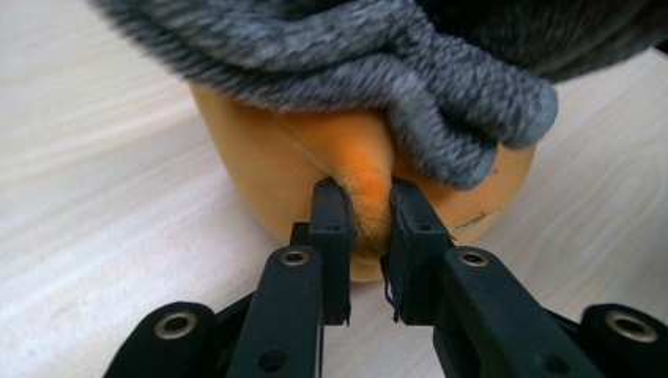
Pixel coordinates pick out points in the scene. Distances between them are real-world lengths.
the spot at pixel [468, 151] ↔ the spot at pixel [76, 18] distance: 28 cm
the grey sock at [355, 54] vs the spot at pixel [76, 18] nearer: the grey sock at [355, 54]
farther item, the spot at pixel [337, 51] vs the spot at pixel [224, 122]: the spot at pixel [224, 122]
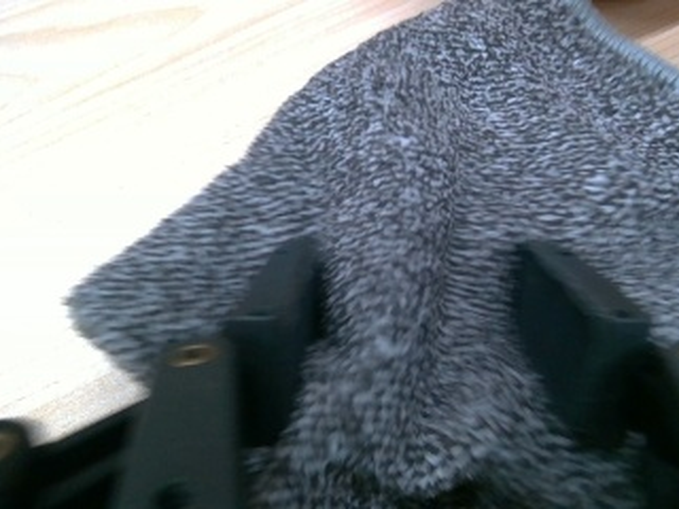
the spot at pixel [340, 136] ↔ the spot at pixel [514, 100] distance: 5 cm
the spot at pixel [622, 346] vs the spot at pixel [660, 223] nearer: the spot at pixel [622, 346]
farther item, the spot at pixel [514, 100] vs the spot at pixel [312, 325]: the spot at pixel [514, 100]
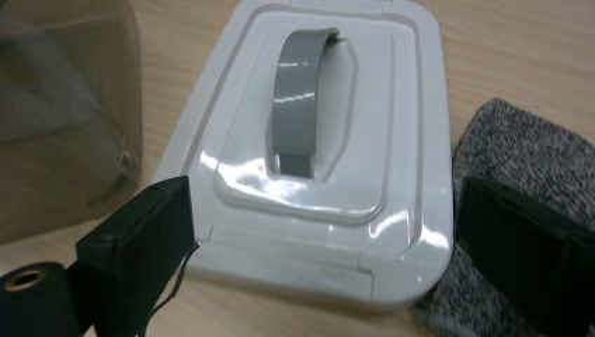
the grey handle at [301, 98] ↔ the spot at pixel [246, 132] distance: 5 cm
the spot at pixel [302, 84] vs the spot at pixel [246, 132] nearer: the spot at pixel [302, 84]
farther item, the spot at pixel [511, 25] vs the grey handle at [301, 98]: the spot at pixel [511, 25]
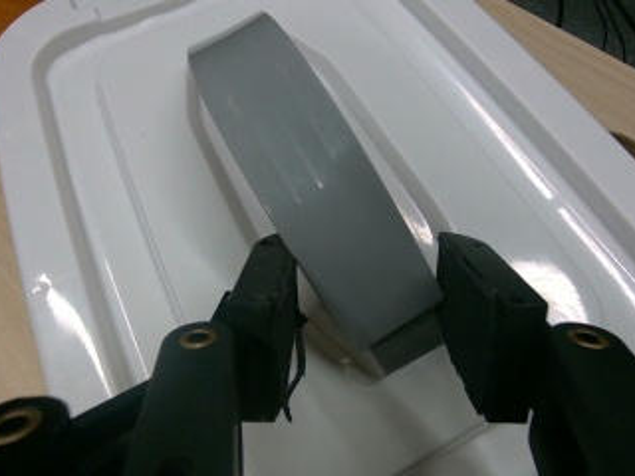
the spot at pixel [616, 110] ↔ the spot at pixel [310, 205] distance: 30 cm
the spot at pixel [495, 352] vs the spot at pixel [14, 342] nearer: the spot at pixel [495, 352]
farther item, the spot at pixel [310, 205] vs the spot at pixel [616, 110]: the spot at pixel [616, 110]
